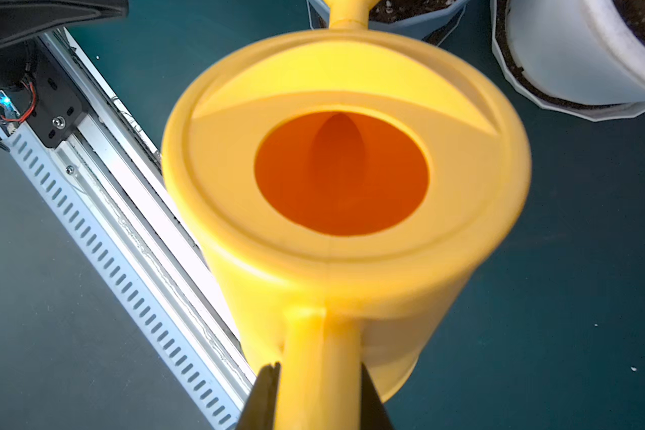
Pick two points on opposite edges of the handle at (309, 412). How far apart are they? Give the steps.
Real span: about 1.4 cm
Opposite edges: (276, 412), (360, 414)
Span in the image = sqrt((360 - 276)^2 + (414 - 412)^2) = 84 px
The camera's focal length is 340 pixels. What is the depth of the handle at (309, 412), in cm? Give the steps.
Depth = focal length * real span / span in the image = 340 * 1.4 / 84 = 5.7 cm
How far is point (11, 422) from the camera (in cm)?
44.6
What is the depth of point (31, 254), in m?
0.416
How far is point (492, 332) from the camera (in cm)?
32.0
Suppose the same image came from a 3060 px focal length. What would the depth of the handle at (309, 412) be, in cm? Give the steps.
Depth = focal length * real span / span in the image = 3060 * 1.4 / 84 = 51.0 cm
